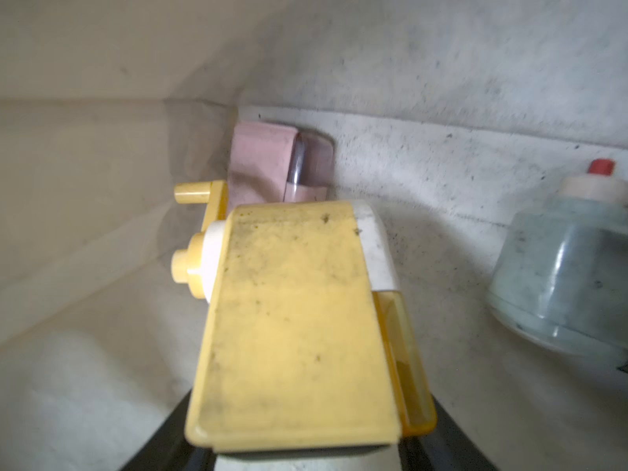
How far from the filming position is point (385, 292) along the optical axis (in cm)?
8.2

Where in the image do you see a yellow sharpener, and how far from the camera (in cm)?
(290, 318), 7.3 cm

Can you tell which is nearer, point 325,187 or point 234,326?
point 234,326

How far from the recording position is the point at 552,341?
0.134m

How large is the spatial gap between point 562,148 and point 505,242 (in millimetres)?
59

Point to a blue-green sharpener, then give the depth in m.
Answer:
[576,285], 0.130 m

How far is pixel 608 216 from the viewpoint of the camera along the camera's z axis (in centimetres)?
12.7

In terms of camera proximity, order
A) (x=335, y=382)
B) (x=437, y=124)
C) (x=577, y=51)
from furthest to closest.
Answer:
(x=437, y=124), (x=577, y=51), (x=335, y=382)

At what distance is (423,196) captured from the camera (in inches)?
7.49

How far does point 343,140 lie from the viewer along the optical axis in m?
0.202

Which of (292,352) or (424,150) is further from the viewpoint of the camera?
(424,150)

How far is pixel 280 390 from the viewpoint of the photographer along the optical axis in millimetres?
63

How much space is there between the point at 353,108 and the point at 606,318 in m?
0.175

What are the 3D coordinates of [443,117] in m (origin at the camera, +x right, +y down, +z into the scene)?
(0.086, -0.073, 0.174)

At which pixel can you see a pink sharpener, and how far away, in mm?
(262, 163), 185 mm

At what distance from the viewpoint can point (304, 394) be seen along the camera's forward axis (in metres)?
0.063

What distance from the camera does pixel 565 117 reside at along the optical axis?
0.148 meters

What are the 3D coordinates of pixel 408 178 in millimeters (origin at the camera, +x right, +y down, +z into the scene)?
(69, -39, 192)

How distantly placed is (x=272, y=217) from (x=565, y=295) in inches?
5.83

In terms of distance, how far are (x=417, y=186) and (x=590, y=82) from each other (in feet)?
0.309
